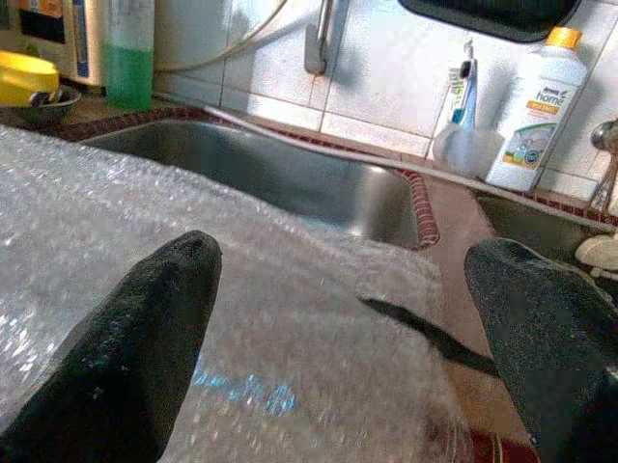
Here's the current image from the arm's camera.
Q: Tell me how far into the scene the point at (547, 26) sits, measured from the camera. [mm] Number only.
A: 543
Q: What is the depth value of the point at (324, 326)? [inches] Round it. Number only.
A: 8
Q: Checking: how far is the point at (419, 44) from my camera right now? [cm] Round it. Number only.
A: 61
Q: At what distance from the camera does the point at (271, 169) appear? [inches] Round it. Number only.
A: 25
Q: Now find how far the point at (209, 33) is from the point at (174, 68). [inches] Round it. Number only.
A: 4
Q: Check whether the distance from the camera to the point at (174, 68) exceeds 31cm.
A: yep
